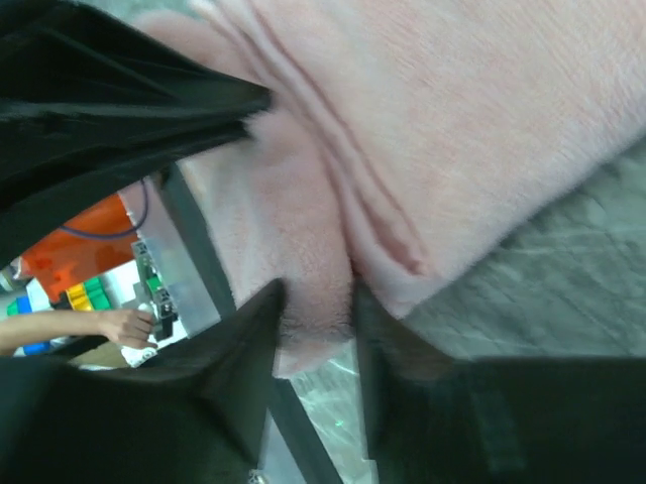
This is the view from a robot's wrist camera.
left or right for the pink towel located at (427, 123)

The answer is right.

Estimate how far from the lens the pink towel is.

Looks like 12.5 cm.

